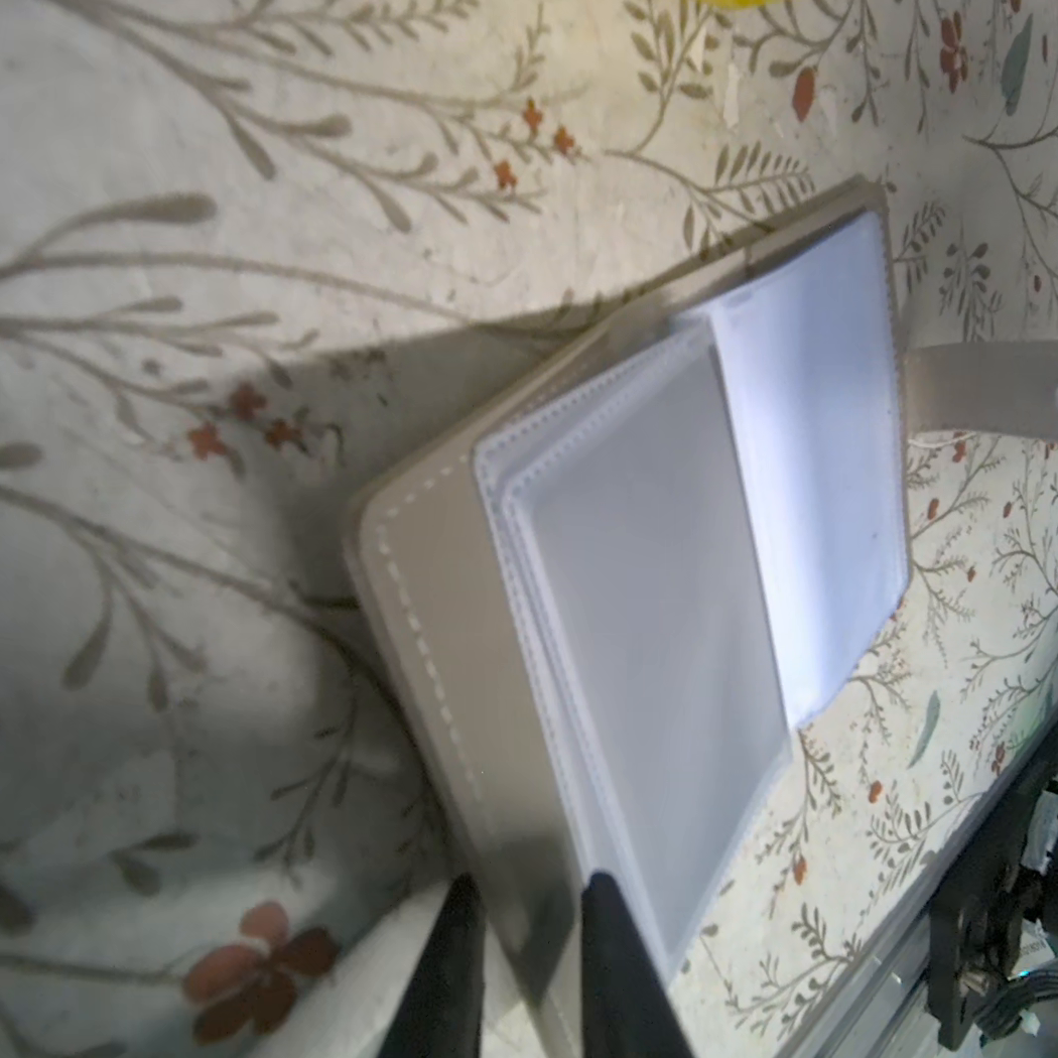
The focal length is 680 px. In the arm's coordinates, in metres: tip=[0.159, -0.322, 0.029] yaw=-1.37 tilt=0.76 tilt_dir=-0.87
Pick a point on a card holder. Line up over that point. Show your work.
Card holder: at (652, 572)
Where the gripper would land: (524, 922)
Gap right in the image ≈ 0.027 m
Gap up in the image ≈ 0.042 m
Image right, in the arm's axes = (cos(yaw), sin(yaw)) = (cos(-1.37), sin(-1.37)) = (0.199, -0.980)
Image up, in the arm's axes = (-sin(yaw), cos(yaw)) = (0.980, 0.199)
Move = gap right × image right + gap up × image up = 0.027 × (0.199, -0.980) + 0.042 × (0.980, 0.199) = (0.047, -0.018) m
Target = tip + move = (0.159, -0.322) + (0.047, -0.018) = (0.206, -0.340) m
Distance to move = √(0.047² + (-0.018)²) = 0.050 m
Lined up before the move (within 0.02 m)? 0.050 ≥ 0.02, so no
